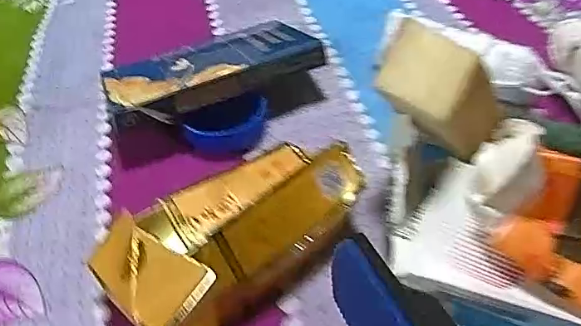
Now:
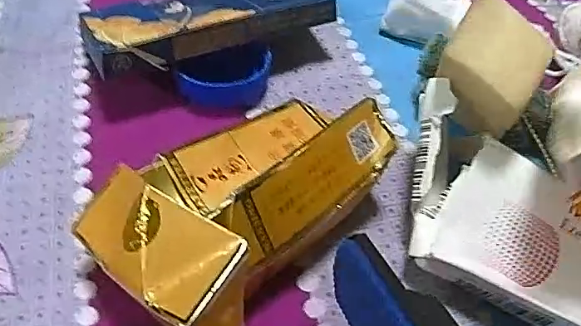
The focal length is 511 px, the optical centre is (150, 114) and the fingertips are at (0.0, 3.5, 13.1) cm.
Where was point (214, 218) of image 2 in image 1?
[193, 253]
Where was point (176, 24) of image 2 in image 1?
[178, 82]
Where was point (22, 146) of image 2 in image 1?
[53, 193]
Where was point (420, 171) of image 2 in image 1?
[391, 200]
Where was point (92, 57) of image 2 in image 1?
[111, 113]
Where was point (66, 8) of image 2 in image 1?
[92, 66]
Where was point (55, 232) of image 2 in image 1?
[77, 265]
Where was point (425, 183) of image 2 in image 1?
[397, 210]
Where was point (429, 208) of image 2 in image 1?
[403, 231]
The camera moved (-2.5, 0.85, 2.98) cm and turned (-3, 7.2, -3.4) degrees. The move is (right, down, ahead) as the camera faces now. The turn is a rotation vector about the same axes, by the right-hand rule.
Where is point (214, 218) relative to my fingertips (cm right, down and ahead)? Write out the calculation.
Same point in image 1: (193, 253)
Lens distortion: small
Without the rotation = (193, 253) rotated by (3, -7.2, 3.4) degrees = (121, 225)
Shift in x = 121 - 214 = -93 px
Pixels from centre = 121 - 150 = -29 px
Depth = (focal length × move right - pixels from centre × move ahead) / shift = (511 × (-2.5) - (-29) × 2.98) / (-93) = (-1277.5 - (-86.42)) / (-93) = -1191.08 / (-93) = 12.8 cm
Right of the camera = (x - centre x) × depth / focal length = (214 - 150) × 12.8 / 511 = 1.6 cm
Down from the camera = (y - centre y) × depth / focal length = (218 - 114) × 12.8 / 511 = 2.6 cm
Offset = (right, down, depth) - fingertips = (1.6, 2.6, 12.8) - (0.0, 3.5, 13.1) = (1.6, -0.9, -0.3) cm
Between the fingers? yes
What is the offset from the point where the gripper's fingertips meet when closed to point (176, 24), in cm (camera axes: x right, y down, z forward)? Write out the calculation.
Same point in image 1: (178, 82)
Lens distortion: small
Without the rotation = (178, 82) rotated by (3, -7.2, 3.4) degrees = (116, 55)
Shift in x = 116 - 176 = -60 px
Pixels from centre = 116 - 150 = -34 px
Depth = (focal length × move right - pixels from centre × move ahead) / shift = (511 × (-2.5) - (-34) × 2.98) / (-60) = (-1277.5 - (-101.32)) / (-60) = -1176.18 / (-60) = 19.6 cm
Right of the camera = (x - centre x) × depth / focal length = (176 - 150) × 19.6 / 511 = 1.0 cm
Down from the camera = (y - centre y) × depth / focal length = (24 - 114) × 19.6 / 511 = -3.5 cm
Offset = (right, down, depth) - fingertips = (1.0, -3.5, 19.6) - (0.0, 3.5, 13.1) = (1.0, -7.0, 6.5) cm
Between the fingers? no
